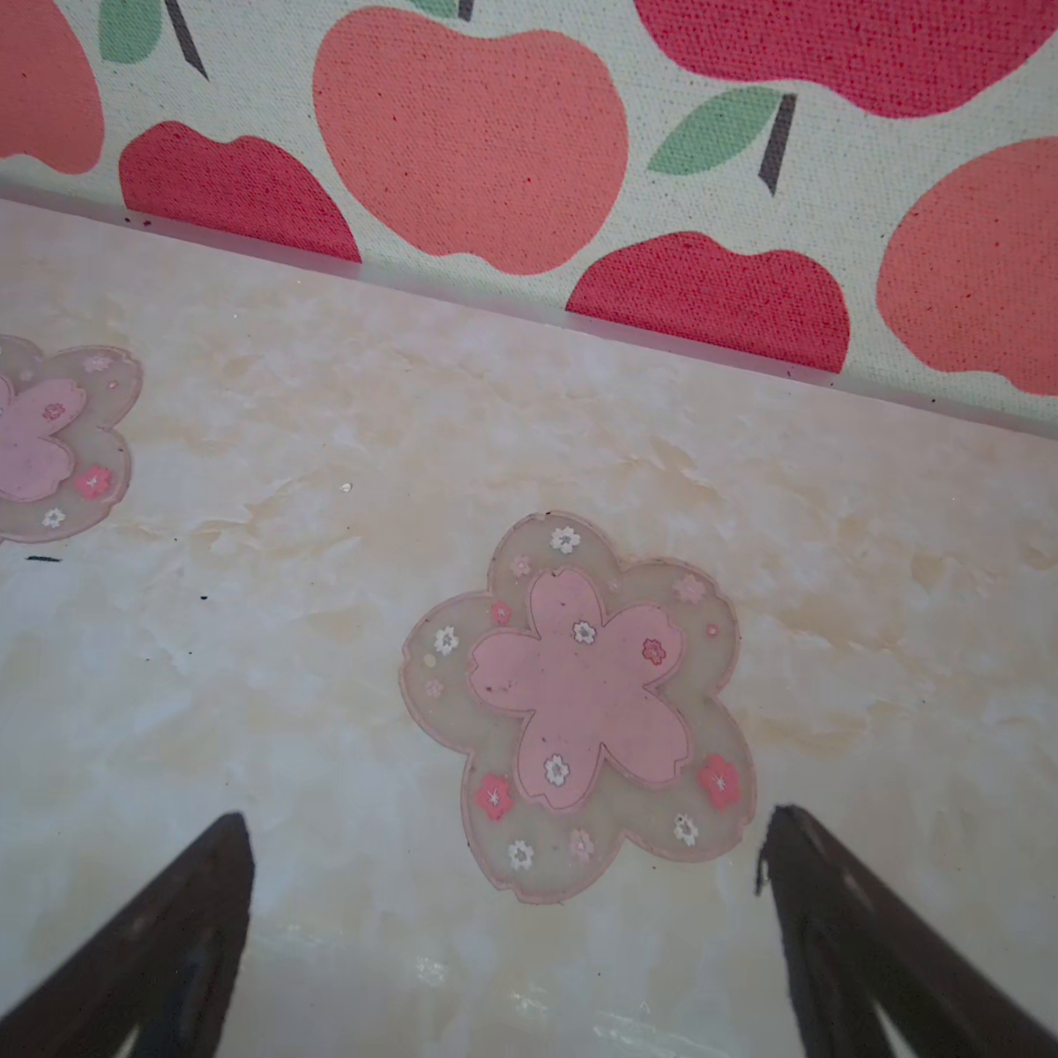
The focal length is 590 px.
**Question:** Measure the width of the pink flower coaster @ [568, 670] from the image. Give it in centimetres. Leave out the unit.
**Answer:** 14.0

